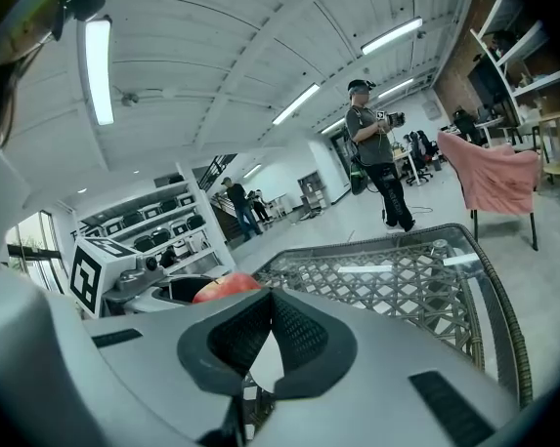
If you stretched a string from the spot at 215,272 straight to the spot at 268,197, how long would it be? Measure in metres. Use a full sentence. -> The spot at 268,197 lies at a distance from the spot at 215,272 of about 3.29 metres.
depth of the apple
Measure in metres. Use a full sentence. -> The distance from the camera to the apple is 0.13 metres.
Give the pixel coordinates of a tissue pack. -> I don't see the tissue pack anywhere in the frame.
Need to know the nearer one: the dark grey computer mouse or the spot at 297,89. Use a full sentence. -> There isn't a dark grey computer mouse in this view.
How far off is the spot at 358,266 from whoever took this picture? Measure in metres. Use a full sentence. -> The camera is separated from the spot at 358,266 by 0.34 metres.
